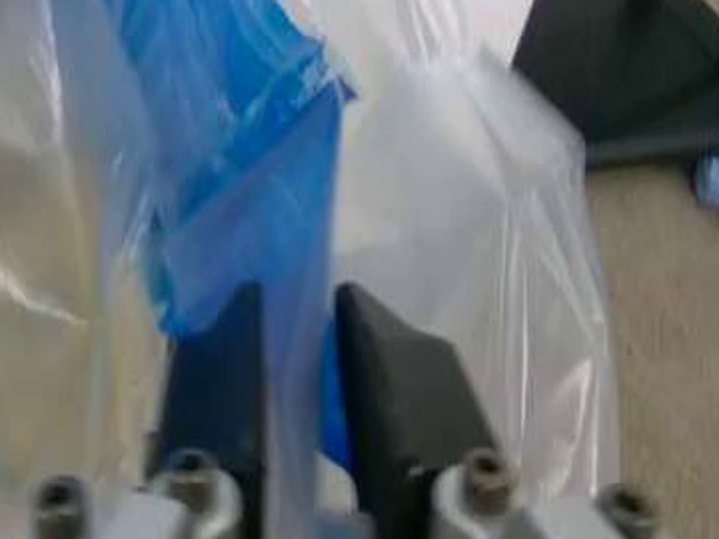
Which is closer to the camera if you compare point (590, 116) and point (700, 436)?
=> point (700, 436)
From where the camera is, is point (686, 470) the more distant one compared to point (624, 272)?
=> No
how far between point (624, 272) and point (626, 412)
(in mm) Just the number.
=> 233
